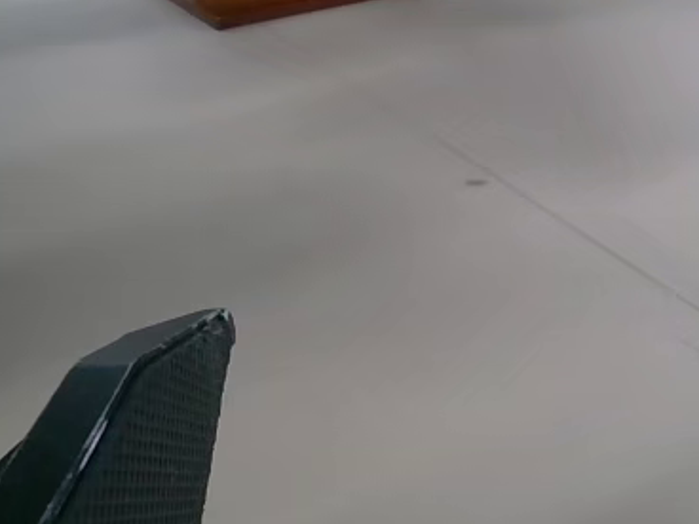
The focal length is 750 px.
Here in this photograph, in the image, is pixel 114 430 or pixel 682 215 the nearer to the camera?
pixel 114 430

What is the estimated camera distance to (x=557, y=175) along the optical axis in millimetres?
369

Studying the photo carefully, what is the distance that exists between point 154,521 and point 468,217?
277 millimetres

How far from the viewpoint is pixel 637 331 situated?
0.916 ft

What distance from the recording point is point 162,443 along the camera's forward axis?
80 millimetres

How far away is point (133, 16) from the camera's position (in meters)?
0.537

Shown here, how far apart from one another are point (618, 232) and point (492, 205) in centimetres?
5.9

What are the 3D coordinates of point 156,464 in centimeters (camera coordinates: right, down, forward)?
(-1.9, 2.1, 7.8)

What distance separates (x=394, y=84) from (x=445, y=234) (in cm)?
15.6

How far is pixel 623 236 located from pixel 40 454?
30.2cm

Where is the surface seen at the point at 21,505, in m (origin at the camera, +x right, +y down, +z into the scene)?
(-0.027, 0.020, 0.063)

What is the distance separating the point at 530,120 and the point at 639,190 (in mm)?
84

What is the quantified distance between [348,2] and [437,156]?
23.5cm

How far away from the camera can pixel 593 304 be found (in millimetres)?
292

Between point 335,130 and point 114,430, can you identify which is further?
point 335,130

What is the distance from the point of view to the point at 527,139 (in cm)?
39.8

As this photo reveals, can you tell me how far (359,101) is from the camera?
16.96 inches

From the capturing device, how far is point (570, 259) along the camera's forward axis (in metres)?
0.315

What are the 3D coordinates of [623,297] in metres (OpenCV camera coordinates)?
(0.112, 0.014, 0.295)

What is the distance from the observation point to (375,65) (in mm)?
471
